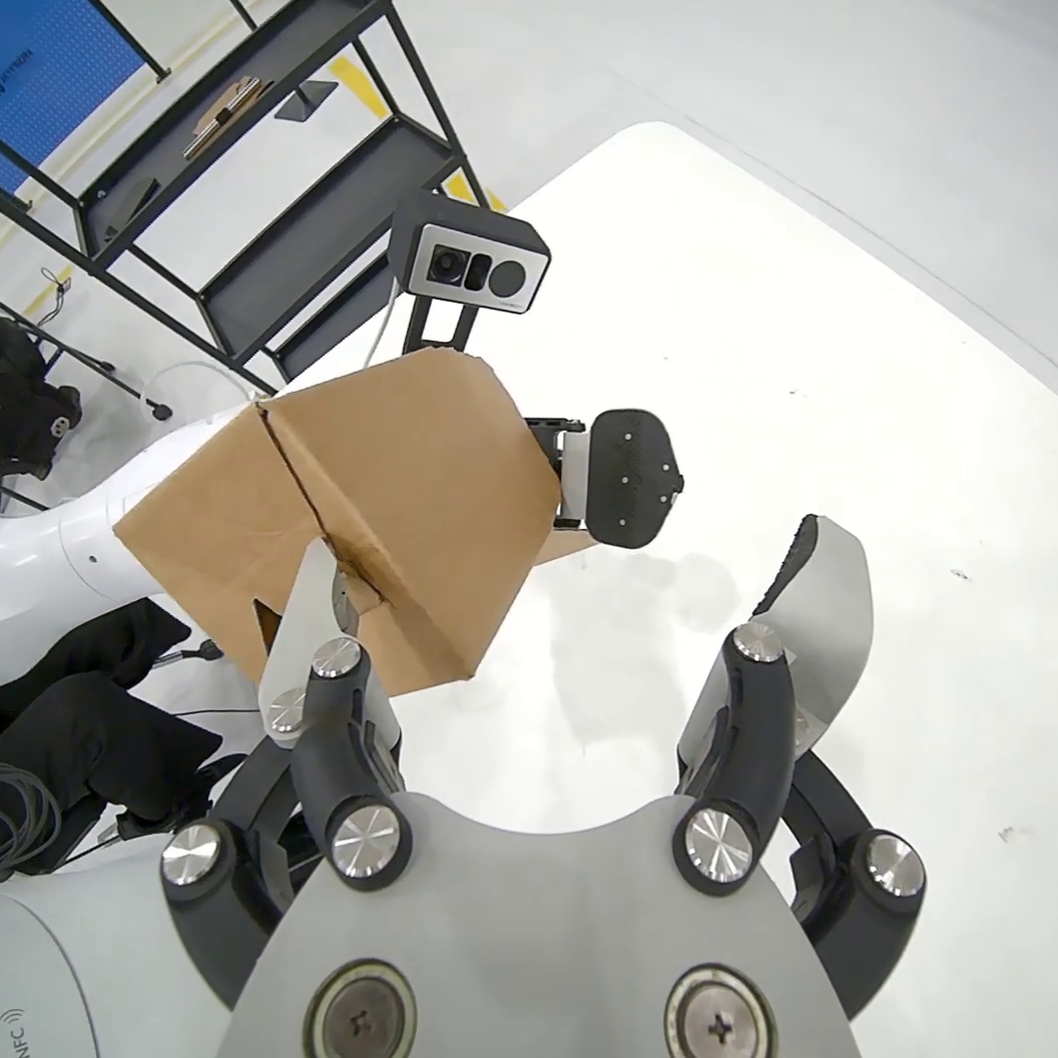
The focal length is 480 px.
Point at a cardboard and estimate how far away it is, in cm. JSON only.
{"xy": [413, 461], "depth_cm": 14.1}
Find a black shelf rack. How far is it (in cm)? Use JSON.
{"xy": [319, 236], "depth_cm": 113.5}
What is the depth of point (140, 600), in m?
0.842
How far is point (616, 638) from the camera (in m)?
0.364
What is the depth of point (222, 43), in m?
2.429
